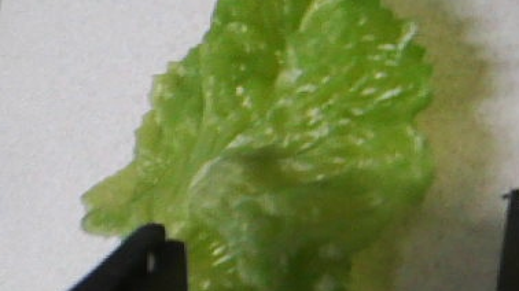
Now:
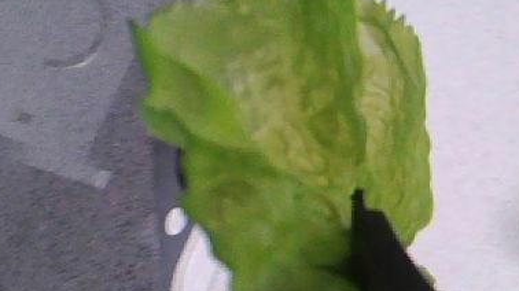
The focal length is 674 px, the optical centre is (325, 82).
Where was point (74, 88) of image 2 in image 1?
out of view
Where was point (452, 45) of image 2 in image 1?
[114, 20]
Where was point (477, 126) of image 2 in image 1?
[136, 96]
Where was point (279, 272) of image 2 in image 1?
on the gripper
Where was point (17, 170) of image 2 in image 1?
out of view
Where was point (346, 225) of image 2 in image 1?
on the gripper
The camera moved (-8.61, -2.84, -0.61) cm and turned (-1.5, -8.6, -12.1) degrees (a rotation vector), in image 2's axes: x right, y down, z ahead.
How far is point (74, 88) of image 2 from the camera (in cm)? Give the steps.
Same point in image 1: out of view, so can't triangulate
Depth ≈ 51.3 cm
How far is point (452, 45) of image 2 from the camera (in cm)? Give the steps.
Same point in image 1: (114, 20)
Lens distortion: small
With the camera's turn undone = (114, 20) rotated by (1.5, 8.6, 12.1) degrees = (238, -27)
Disparity in x = 238 - 452 = -214 px
Pixels from centre = 238 - 325 = -87 px
Depth = (focal length * move right - pixels from centre * move ahead) / disparity = (674 * (-8.61) - (-87) * (-0.61)) / (-214) = (-5803.14 - 53.07) / (-214) = -5856.21 / (-214) = 27.4 cm
